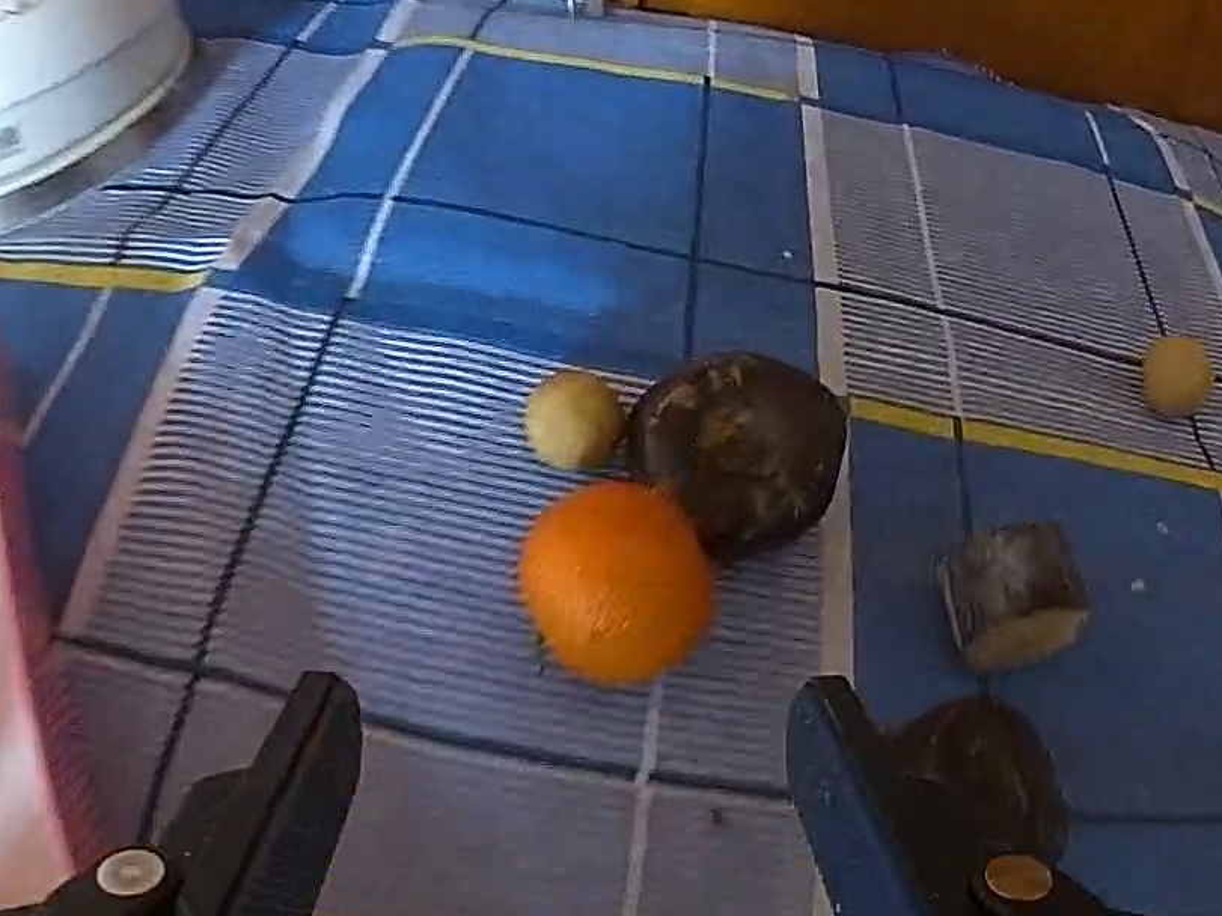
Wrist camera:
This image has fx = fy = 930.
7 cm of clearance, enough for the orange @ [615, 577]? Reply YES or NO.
YES

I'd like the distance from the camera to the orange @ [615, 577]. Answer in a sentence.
Measured from the camera, the orange @ [615, 577] is 0.167 m away.

